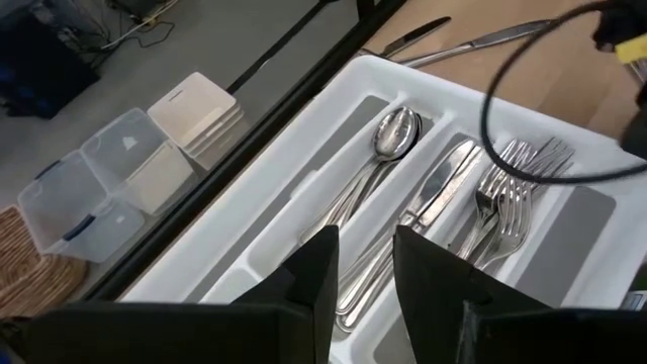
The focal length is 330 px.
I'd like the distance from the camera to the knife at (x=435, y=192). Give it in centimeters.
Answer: 31.5 cm.
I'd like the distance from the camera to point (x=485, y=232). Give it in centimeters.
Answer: 28.1 cm.
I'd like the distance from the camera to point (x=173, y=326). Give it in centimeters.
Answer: 3.4 cm.
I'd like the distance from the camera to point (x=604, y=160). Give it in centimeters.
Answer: 27.1 cm.
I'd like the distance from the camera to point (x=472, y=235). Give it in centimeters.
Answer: 28.8 cm.
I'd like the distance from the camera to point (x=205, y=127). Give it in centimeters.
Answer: 135.7 cm.
